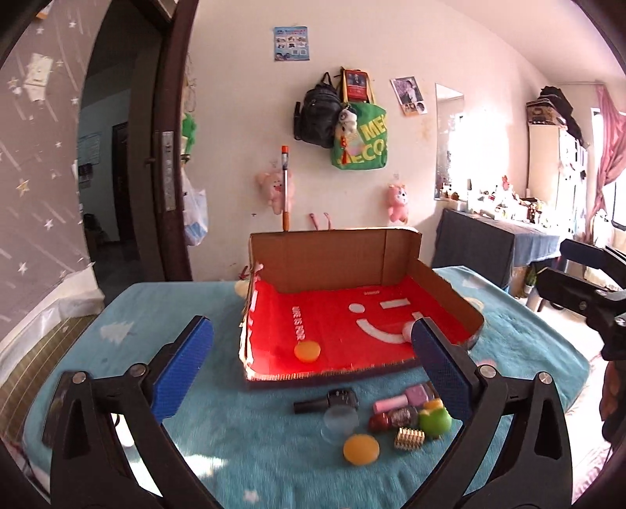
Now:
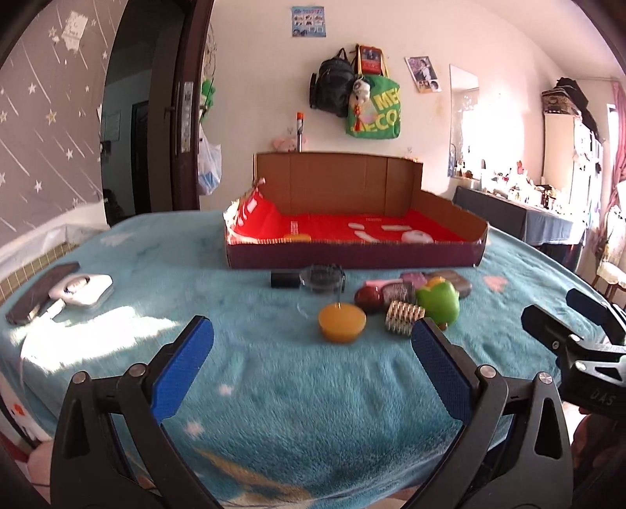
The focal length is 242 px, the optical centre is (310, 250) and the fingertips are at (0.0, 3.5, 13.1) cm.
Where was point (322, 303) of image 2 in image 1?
[341, 427]
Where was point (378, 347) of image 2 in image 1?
[388, 464]
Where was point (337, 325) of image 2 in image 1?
[358, 457]
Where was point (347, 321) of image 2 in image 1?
[365, 452]
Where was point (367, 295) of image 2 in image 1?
[378, 422]
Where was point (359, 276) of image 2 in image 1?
[368, 388]
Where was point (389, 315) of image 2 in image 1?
[396, 440]
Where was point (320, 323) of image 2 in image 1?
[345, 455]
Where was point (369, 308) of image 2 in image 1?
[380, 430]
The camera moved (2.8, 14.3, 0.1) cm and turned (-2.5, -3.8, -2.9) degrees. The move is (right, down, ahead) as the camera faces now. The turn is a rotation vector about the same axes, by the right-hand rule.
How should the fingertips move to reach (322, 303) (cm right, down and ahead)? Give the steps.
In image 1: (341, 427)
Lens distortion: too large to triangulate
Depth by eye ≈ 22.5 cm
Right of the camera ≈ 1.1 cm
Down from the camera ≈ 5.1 cm
From the fingertips = (right, down, depth) - fingertips = (1.1, 5.1, 22.5) - (0.0, 3.5, 13.1) = (1.1, 1.6, 9.4) cm
Would the fingertips close on that exact spot? no
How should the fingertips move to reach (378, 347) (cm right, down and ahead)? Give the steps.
In image 1: (388, 464)
Lens distortion: too large to triangulate
Depth by eye ≈ 16.9 cm
Right of the camera ≈ 5.2 cm
Down from the camera ≈ 7.5 cm
From the fingertips = (right, down, depth) - fingertips = (5.2, 7.5, 16.9) - (0.0, 3.5, 13.1) = (5.2, 4.0, 3.8) cm
Would the fingertips close on that exact spot? no
